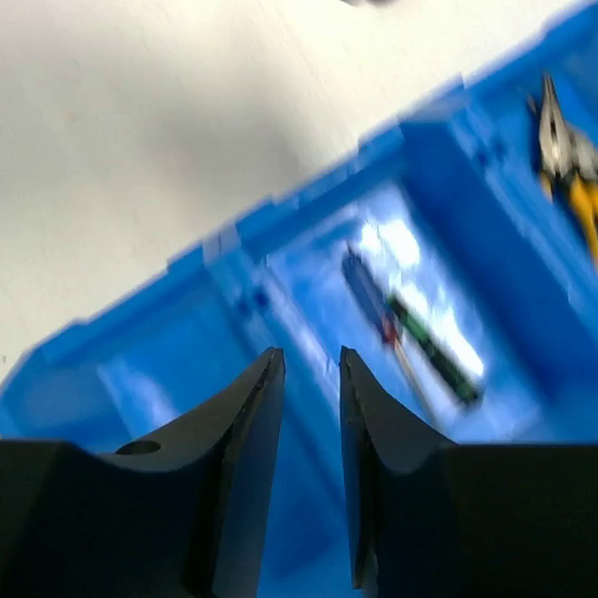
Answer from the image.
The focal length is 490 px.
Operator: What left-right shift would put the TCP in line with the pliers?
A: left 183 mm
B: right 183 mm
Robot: B
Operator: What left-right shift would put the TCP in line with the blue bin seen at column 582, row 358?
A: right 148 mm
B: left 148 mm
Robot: A
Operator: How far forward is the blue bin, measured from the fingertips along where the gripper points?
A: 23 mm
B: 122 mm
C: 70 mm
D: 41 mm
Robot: C
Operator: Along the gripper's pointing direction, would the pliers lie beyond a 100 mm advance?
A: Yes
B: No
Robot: A
